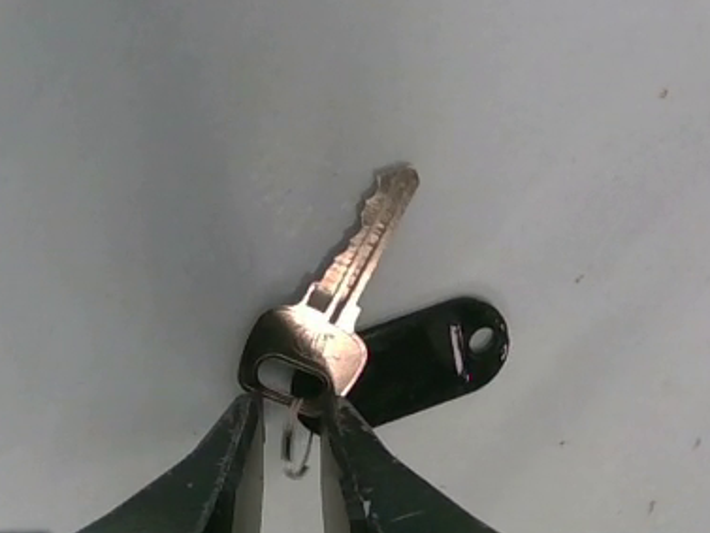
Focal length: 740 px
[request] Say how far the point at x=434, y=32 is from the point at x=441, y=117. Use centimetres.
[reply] 1.5
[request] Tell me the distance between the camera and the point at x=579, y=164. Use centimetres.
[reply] 15.8
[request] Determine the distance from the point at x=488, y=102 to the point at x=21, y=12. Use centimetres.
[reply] 8.5
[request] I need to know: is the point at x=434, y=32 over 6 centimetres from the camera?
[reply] Yep.
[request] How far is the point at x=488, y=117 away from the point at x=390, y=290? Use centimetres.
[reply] 3.9
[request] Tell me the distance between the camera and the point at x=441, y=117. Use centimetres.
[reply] 14.4
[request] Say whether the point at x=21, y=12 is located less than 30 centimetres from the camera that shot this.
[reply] Yep.
